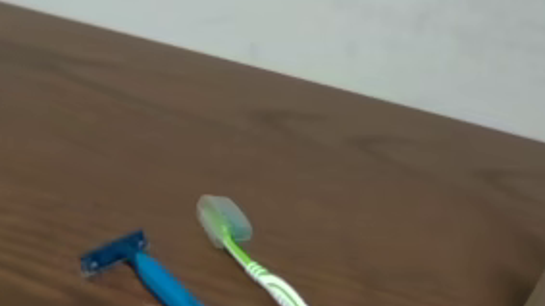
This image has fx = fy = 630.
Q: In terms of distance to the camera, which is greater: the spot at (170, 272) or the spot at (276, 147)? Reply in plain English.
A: Comparing how far the spot at (170, 272) and the spot at (276, 147) are from the camera, the farther is the spot at (276, 147).
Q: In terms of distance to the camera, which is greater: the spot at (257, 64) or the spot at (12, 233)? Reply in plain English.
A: Comparing how far the spot at (257, 64) and the spot at (12, 233) are from the camera, the farther is the spot at (257, 64).
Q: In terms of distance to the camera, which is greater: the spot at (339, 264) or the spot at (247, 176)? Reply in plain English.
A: Comparing how far the spot at (339, 264) and the spot at (247, 176) are from the camera, the farther is the spot at (247, 176).
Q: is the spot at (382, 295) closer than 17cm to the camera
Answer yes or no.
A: No.
